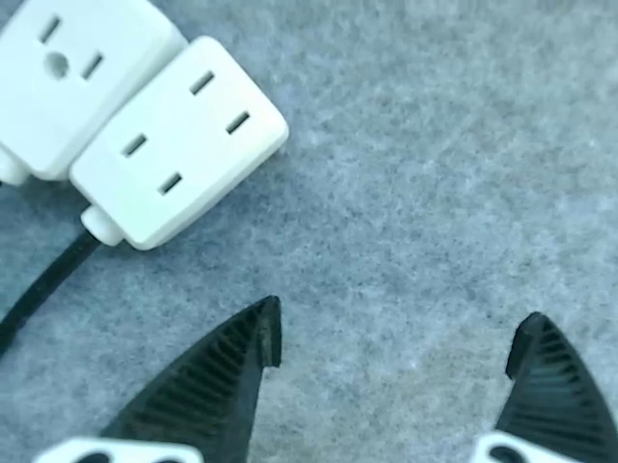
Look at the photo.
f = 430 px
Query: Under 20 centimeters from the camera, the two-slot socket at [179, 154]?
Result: yes
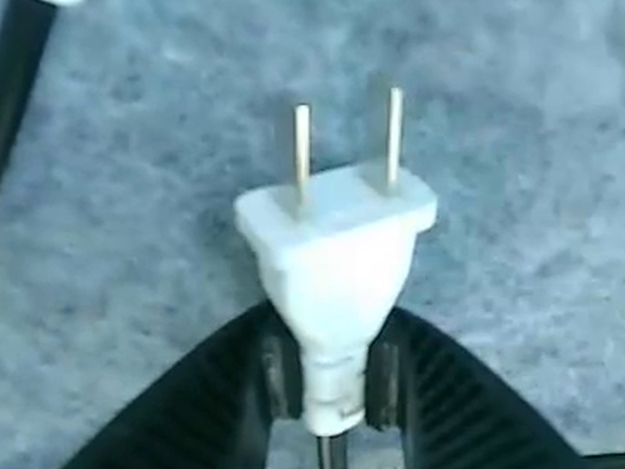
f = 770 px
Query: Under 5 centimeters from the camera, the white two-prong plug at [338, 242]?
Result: no
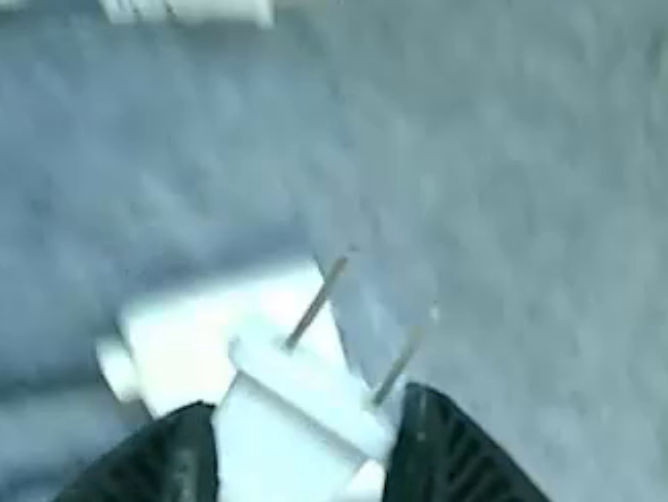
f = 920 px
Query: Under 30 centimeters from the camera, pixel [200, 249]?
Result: yes
